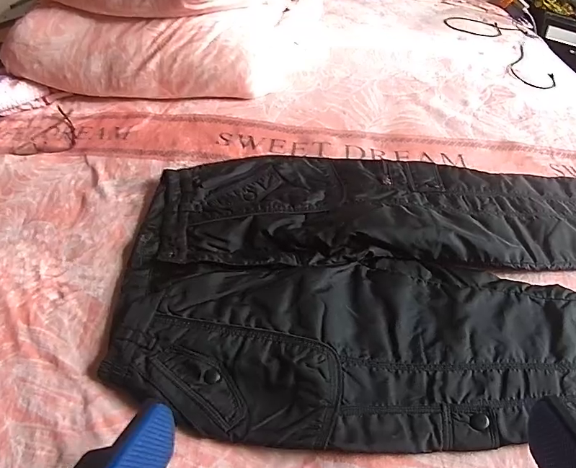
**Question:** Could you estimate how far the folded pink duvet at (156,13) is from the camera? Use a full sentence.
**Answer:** The folded pink duvet at (156,13) lies at roughly 76.0 cm from the camera.

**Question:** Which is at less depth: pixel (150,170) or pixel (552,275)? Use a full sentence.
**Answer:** Comparing pixel (150,170) and pixel (552,275), the smaller distance from the camera belongs to pixel (552,275).

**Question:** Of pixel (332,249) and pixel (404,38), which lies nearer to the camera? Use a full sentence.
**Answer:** Comparing pixel (332,249) with pixel (404,38), the nearer to the camera is pixel (332,249).

